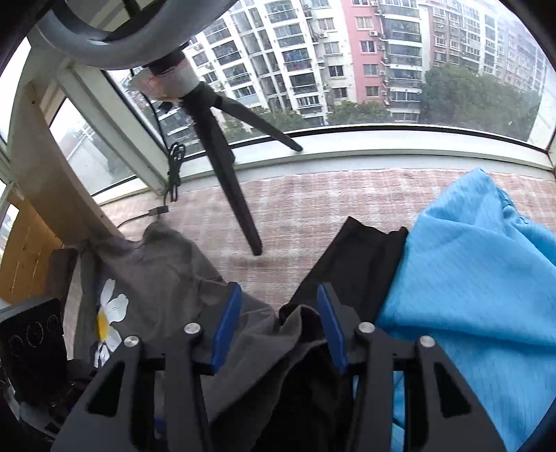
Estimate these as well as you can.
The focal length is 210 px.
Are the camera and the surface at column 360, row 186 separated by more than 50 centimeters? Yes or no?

no

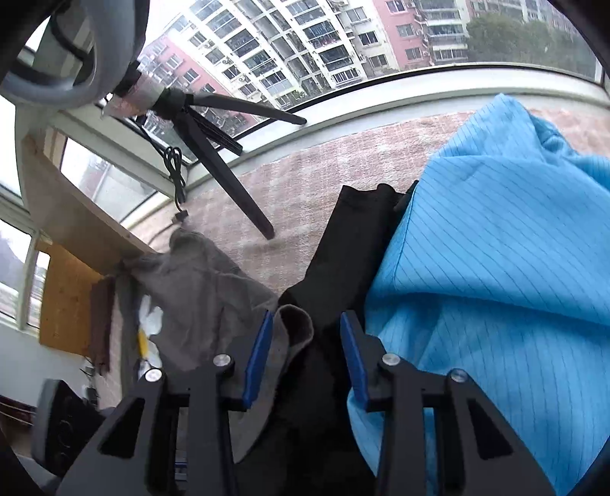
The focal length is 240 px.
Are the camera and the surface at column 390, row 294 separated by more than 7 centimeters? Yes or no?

yes

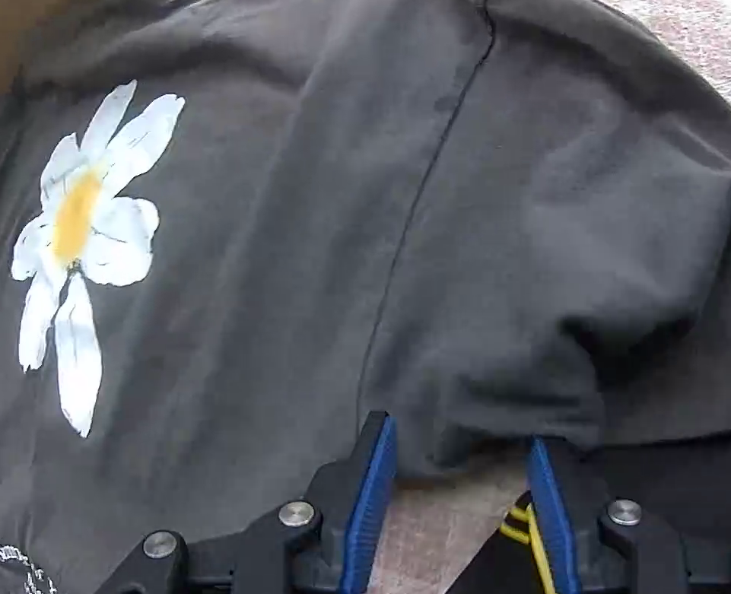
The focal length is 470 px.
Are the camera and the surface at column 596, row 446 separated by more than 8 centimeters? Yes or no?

yes

